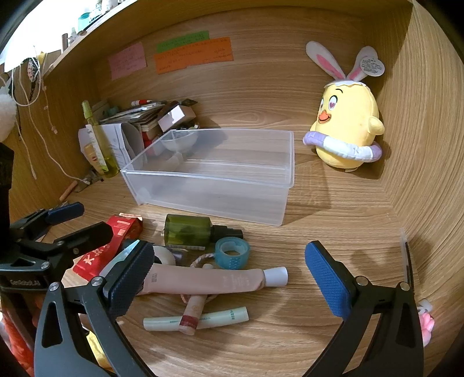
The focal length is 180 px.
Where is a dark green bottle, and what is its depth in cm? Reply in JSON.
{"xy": [184, 232], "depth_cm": 19.2}
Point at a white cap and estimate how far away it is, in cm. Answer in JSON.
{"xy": [276, 276], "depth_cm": 15.8}
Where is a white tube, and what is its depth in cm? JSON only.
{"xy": [234, 316], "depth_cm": 13.6}
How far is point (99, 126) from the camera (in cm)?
33.6
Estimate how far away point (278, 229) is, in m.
0.23
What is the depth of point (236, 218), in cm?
24.8
